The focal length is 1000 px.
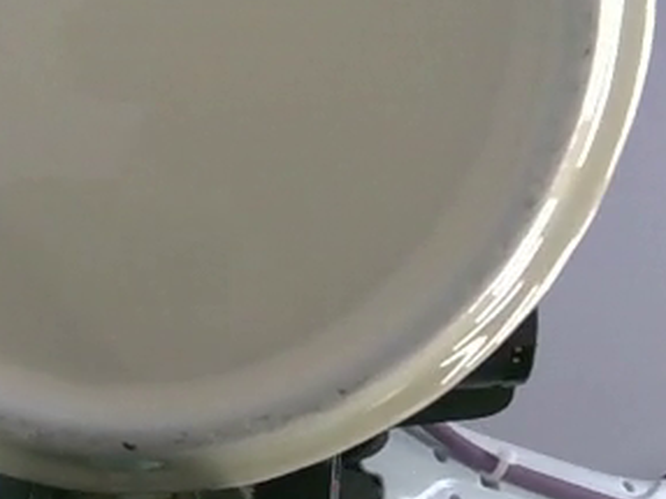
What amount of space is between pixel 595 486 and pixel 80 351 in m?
0.356

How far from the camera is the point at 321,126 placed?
0.334 ft

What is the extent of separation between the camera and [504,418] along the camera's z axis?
0.802 m

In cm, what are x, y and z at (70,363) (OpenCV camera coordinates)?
(-2.8, 1.2, 10.2)

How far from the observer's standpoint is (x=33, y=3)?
95 mm

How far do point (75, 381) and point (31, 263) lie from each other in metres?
0.013

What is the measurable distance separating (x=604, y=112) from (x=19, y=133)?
2.28 inches

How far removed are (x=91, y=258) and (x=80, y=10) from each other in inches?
0.96

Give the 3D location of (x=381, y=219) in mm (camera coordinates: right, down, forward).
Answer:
(4, -3, 105)

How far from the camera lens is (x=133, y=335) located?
0.335 ft

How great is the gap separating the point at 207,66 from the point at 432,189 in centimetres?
2.6

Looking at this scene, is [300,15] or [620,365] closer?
[300,15]

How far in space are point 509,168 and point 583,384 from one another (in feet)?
2.342

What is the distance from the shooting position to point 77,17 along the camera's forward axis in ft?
0.313

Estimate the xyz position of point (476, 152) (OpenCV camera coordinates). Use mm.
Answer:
(14, -9, 105)

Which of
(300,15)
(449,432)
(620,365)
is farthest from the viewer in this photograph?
(620,365)

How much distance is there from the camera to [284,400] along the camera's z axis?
104mm

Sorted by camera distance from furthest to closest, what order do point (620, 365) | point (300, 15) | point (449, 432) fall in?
1. point (620, 365)
2. point (449, 432)
3. point (300, 15)

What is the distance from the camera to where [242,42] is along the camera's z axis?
99 millimetres

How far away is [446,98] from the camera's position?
0.340ft

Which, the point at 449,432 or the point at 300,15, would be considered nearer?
the point at 300,15

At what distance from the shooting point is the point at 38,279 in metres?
0.100
